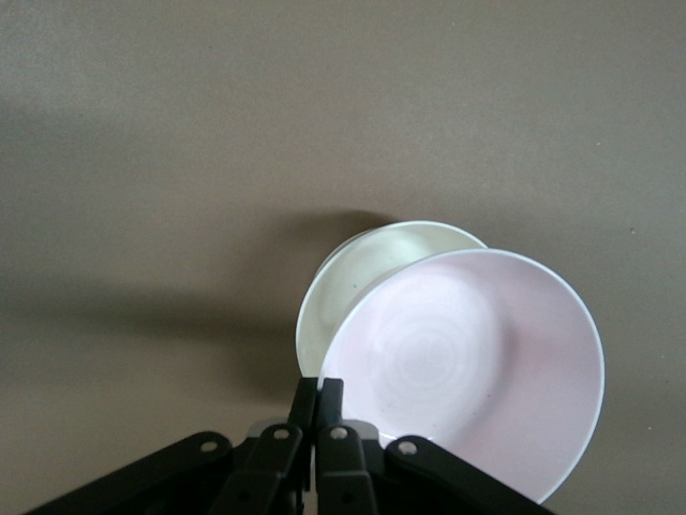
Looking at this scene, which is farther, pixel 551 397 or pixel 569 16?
pixel 569 16

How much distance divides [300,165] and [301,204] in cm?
2.1

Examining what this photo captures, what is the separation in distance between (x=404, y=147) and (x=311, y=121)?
0.175 ft

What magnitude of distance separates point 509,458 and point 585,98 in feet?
0.68

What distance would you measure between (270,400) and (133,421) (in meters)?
0.08

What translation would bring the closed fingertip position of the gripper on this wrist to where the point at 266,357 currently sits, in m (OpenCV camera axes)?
(-0.037, -0.005, 0.082)

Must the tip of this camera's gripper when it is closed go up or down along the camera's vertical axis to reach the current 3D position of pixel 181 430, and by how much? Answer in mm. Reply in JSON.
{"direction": "down", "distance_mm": 39}

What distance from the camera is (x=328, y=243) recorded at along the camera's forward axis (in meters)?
0.24

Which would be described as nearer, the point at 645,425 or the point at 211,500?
the point at 211,500

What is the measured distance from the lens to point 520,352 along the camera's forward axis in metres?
0.19

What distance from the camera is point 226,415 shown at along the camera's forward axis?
0.825 feet

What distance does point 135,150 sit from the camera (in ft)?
0.67

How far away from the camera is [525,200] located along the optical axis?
255 millimetres

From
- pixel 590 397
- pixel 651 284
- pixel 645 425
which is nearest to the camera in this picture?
pixel 590 397

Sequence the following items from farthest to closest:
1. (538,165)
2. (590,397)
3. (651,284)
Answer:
1. (651,284)
2. (538,165)
3. (590,397)

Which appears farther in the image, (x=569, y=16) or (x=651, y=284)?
(x=651, y=284)

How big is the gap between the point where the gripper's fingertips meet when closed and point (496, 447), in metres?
0.08

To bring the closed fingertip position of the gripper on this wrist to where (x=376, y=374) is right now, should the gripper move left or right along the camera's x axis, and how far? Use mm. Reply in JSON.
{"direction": "right", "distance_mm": 25}

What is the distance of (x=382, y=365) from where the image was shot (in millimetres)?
197

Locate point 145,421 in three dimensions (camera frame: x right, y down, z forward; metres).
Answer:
(-0.118, 0.093, 0.242)

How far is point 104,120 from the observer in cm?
19.8

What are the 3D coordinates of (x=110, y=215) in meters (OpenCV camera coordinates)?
(-0.120, -0.024, 0.210)

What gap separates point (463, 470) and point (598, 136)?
0.24 metres

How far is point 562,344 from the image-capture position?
6.82 inches

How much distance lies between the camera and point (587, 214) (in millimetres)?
267

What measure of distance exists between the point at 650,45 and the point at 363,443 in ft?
0.93

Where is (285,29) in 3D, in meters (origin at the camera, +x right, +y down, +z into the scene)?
(-0.030, -0.115, 0.204)
